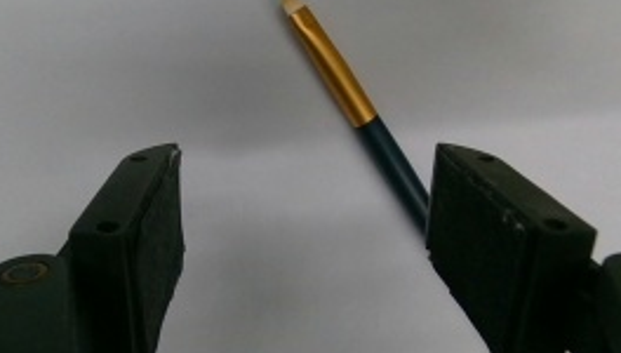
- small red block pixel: No small red block visible
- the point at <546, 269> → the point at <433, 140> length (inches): 3.1
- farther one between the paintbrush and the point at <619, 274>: paintbrush
